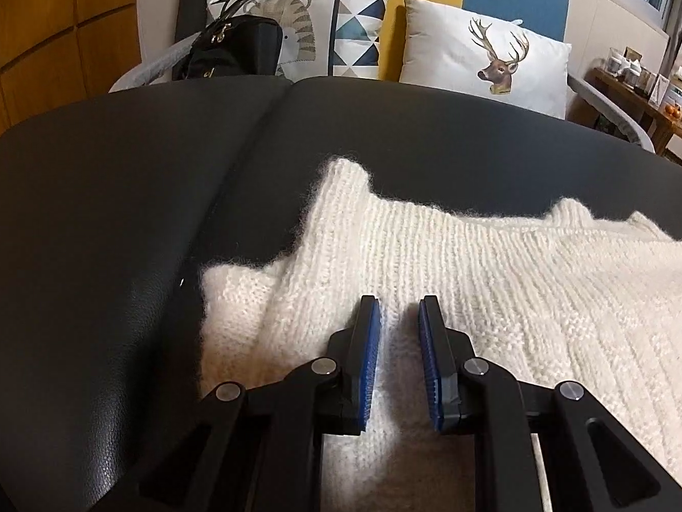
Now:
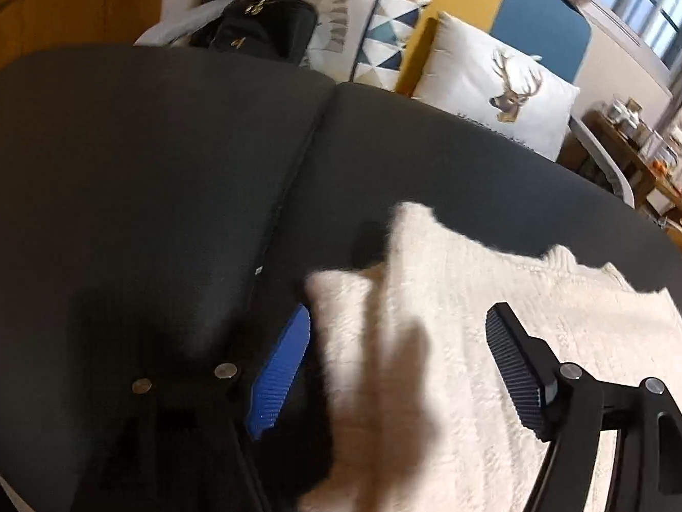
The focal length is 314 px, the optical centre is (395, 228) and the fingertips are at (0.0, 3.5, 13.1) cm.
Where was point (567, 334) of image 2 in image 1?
[579, 315]
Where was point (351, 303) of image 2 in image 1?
[239, 301]
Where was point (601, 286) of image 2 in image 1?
[629, 240]
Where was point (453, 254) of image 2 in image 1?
[393, 233]
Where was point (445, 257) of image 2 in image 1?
[381, 239]
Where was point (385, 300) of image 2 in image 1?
[285, 295]
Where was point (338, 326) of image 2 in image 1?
[217, 331]
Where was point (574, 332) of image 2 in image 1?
[592, 309]
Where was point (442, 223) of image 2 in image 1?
[381, 195]
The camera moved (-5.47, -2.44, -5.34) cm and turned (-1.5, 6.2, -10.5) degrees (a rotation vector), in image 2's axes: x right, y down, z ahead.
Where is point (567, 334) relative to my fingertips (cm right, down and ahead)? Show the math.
Match in image 1: (579, 315)
Lens distortion: too large to triangulate
Depth ~ 17.8 cm
Right of the camera ~ 11.5 cm
Down from the camera ~ 7.1 cm
From the fingertips = (right, down, depth) - fingertips = (11.5, 7.1, 17.8) - (0.0, 3.5, 13.1) = (11.5, 3.6, 4.7) cm
If I closed now, would that point be between the fingertips? no
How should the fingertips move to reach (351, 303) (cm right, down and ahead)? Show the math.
Match in image 1: (239, 301)
Lens distortion: too large to triangulate
Depth ~ 15.4 cm
Right of the camera = (x - centre x) * depth / focal length = (351 - 395) * 15.4 / 314 = -2.2 cm
Down from the camera = (y - centre y) * depth / focal length = (303 - 228) * 15.4 / 314 = 3.7 cm
From the fingertips = (right, down, depth) - fingertips = (-2.2, 3.7, 15.4) - (0.0, 3.5, 13.1) = (-2.2, 0.2, 2.3) cm
If I closed now, would that point be between the fingertips? no
